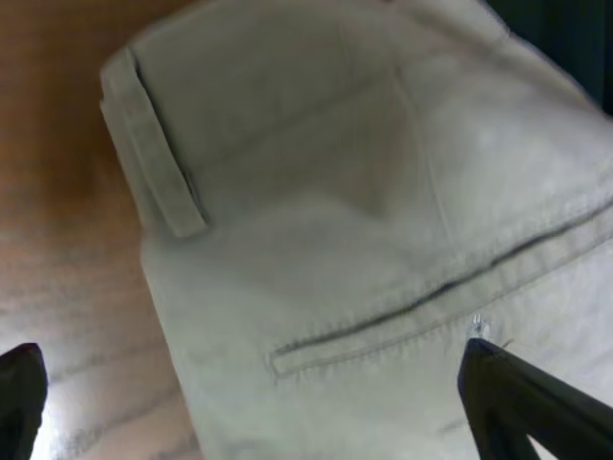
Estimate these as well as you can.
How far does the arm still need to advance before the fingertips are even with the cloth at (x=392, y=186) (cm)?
5.1
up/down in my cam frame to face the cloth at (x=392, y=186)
up
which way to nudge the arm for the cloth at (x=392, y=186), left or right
right
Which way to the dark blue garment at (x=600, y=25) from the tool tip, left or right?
right
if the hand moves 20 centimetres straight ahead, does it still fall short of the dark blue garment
No
